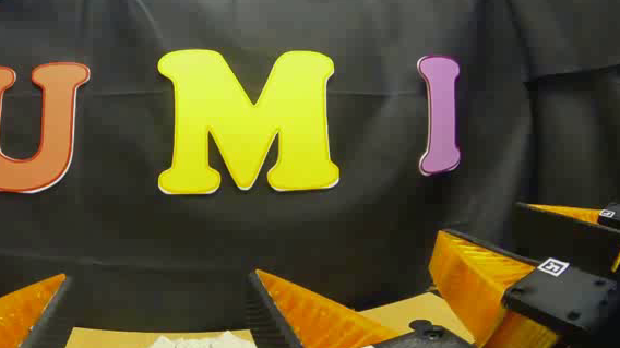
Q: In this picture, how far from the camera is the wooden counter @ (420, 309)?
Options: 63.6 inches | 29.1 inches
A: 29.1 inches
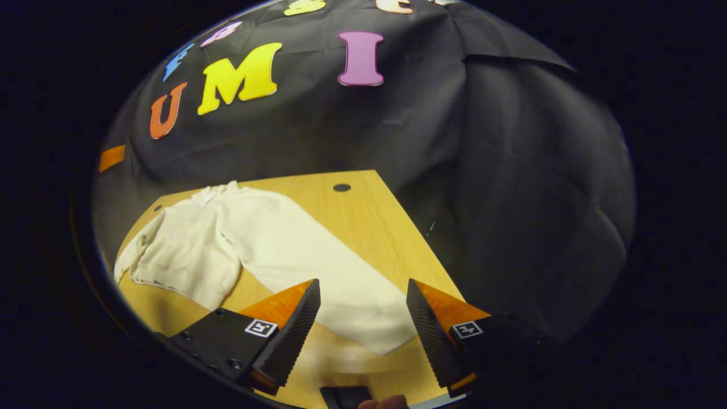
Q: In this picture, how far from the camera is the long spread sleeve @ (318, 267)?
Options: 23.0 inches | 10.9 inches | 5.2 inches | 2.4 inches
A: 10.9 inches
